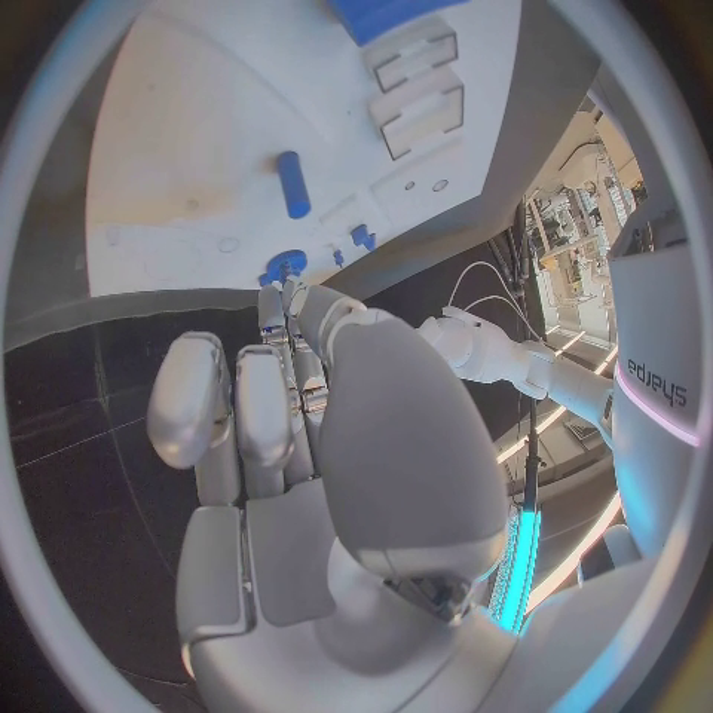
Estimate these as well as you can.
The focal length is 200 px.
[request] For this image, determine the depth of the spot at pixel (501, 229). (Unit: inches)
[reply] 19.4 in
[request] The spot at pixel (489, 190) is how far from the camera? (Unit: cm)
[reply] 25.3 cm
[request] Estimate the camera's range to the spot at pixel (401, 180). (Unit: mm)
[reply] 188 mm
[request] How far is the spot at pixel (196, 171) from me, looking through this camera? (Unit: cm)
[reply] 9.0 cm
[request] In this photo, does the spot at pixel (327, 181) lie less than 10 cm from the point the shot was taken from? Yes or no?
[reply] no
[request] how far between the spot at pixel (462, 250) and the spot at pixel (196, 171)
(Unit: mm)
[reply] 741 mm
